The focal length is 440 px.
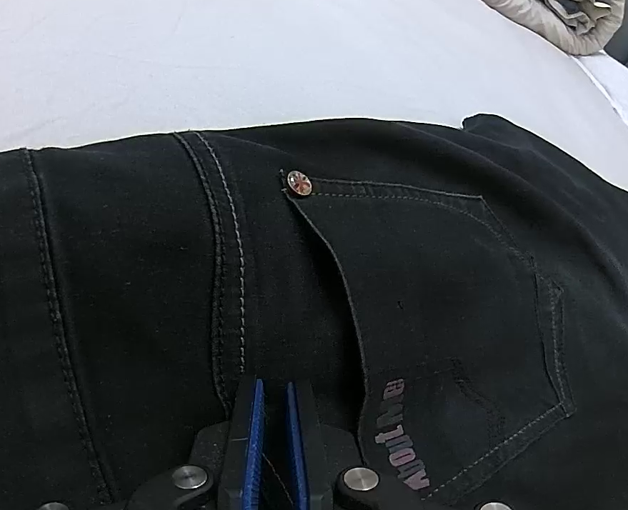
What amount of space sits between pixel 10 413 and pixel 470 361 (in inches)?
6.94

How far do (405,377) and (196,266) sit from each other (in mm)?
86

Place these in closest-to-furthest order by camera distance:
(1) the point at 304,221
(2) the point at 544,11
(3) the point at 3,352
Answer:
(3) the point at 3,352 → (1) the point at 304,221 → (2) the point at 544,11

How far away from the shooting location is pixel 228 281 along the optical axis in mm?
139

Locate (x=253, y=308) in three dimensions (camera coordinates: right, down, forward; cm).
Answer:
(-2.0, 1.7, 14.0)

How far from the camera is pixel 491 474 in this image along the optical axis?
15.6cm

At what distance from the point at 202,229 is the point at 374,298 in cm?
6.7

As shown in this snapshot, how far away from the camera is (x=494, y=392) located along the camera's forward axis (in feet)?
0.589

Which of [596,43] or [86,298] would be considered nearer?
[86,298]

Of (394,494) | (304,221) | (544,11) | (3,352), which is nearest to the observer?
(394,494)

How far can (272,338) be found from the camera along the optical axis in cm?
13.9

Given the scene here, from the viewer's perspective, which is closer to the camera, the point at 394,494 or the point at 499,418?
the point at 394,494

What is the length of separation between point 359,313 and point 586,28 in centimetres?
137.1

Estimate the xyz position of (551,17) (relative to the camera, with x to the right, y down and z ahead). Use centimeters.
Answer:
(67.0, -66.4, 94.8)

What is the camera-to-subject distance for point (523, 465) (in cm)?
16.6

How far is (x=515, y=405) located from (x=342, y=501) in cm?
14.2

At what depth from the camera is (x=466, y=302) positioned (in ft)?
0.612

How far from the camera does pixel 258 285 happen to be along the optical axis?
143 millimetres

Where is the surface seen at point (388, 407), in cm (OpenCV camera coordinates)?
(2.7, 5.4, 14.7)

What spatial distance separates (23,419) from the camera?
9.9 centimetres

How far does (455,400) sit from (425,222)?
0.080 metres

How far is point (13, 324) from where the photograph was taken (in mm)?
110

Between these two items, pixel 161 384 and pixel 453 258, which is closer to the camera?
pixel 161 384
